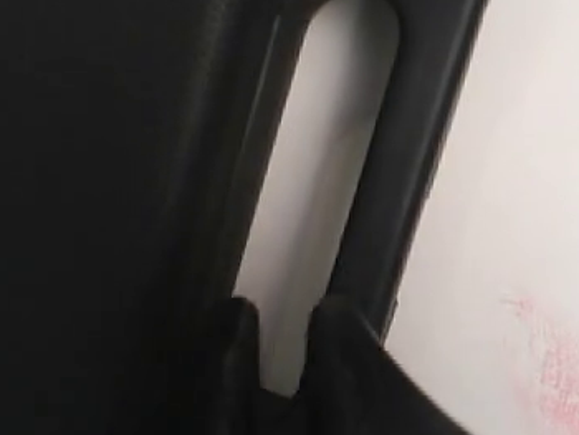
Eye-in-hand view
Estimate depth: the surface at (548, 159). (Unit: millimetres) A rough figure will do.
roughly 193mm

I want the one farther from the camera, the surface at (126, 20) or the surface at (454, 353).
the surface at (454, 353)

Which is nearer in depth, the surface at (181, 308) or the surface at (341, 96)?
the surface at (181, 308)

Quick one: depth of the surface at (98, 291) in millimetres? A rough figure will do.
roughly 161mm

What's the depth to the surface at (483, 171) in millimetres? A rough figure will do.
roughly 197mm

